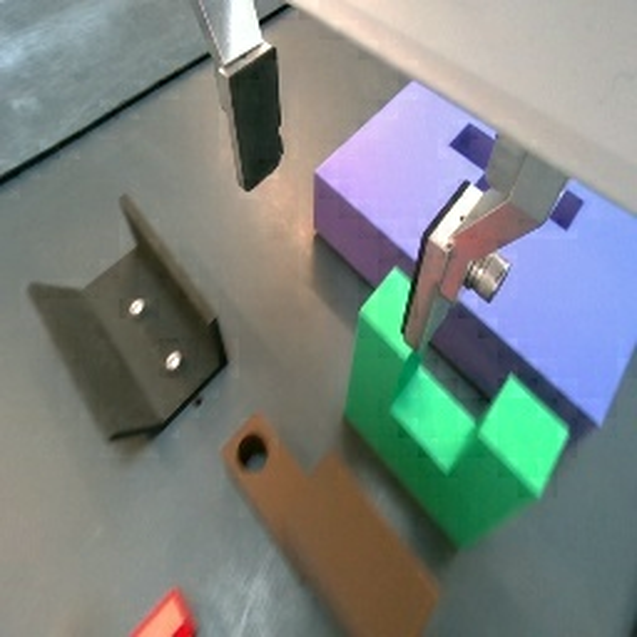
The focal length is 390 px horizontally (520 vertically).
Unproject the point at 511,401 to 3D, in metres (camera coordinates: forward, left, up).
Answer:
(0.179, -0.093, -0.029)

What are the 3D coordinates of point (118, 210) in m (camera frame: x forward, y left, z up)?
(0.361, 0.181, 0.076)

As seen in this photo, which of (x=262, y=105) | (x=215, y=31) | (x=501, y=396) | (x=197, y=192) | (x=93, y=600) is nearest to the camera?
(x=215, y=31)

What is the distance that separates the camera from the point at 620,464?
0.270 meters

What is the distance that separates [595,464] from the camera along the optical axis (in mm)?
269

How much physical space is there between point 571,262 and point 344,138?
23.1 cm

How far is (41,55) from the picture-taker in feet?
1.253

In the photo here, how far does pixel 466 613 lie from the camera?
0.757ft

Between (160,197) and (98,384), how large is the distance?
16.6 cm

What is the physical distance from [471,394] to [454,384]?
0.013 m

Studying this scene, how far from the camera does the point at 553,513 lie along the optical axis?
0.255 meters

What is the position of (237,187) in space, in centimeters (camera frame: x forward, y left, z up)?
(37.6, 7.1, 9.5)

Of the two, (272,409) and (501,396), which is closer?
(501,396)

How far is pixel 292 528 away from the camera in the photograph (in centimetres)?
15.4

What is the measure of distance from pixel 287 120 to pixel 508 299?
272 millimetres

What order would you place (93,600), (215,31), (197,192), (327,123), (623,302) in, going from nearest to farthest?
(215,31) < (93,600) < (623,302) < (197,192) < (327,123)

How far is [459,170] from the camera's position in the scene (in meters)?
0.312

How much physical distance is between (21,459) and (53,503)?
3.7cm

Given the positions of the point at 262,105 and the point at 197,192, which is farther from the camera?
the point at 197,192

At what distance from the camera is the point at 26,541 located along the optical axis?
0.798 ft

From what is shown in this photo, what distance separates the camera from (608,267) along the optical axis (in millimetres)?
272

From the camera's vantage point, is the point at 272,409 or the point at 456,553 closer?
the point at 456,553

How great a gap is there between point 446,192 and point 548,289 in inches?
3.54
